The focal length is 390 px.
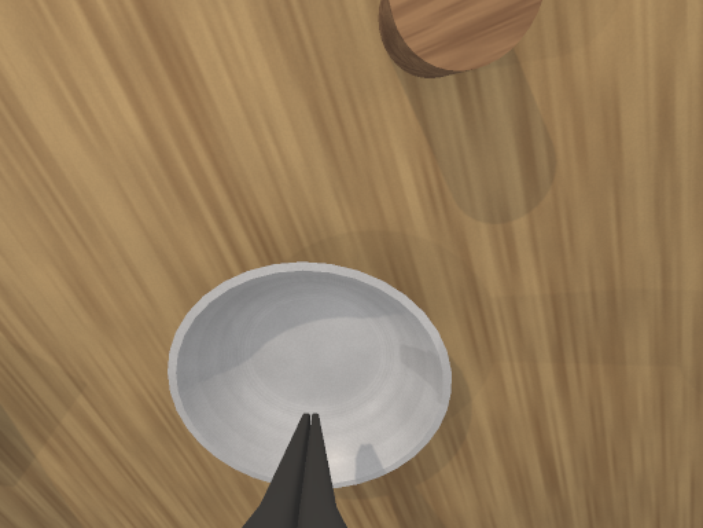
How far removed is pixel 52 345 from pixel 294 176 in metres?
0.13

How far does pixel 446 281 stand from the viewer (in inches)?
6.03

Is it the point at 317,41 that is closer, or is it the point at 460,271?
the point at 317,41

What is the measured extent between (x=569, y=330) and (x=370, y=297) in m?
0.09

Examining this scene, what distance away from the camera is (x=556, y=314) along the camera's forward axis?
159 millimetres

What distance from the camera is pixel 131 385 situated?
0.17 meters

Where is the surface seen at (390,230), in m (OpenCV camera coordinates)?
(0.015, -0.013, 0.145)

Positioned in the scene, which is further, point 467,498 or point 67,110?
point 467,498

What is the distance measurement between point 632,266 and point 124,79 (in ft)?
0.64

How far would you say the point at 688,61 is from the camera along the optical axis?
0.12m

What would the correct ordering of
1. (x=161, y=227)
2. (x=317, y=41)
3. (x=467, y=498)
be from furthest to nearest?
(x=467, y=498)
(x=161, y=227)
(x=317, y=41)

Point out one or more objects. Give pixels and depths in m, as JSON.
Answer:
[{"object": "bowl", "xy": [309, 366], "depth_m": 0.165}, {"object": "cylinder", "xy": [452, 33], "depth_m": 0.087}]

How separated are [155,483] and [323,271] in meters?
0.16

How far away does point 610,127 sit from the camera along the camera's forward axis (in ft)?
0.43

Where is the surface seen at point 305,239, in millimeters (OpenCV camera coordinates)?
(-17, -9, 147)

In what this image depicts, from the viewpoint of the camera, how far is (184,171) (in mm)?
137

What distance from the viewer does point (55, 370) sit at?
0.563ft

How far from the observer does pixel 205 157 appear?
0.443ft
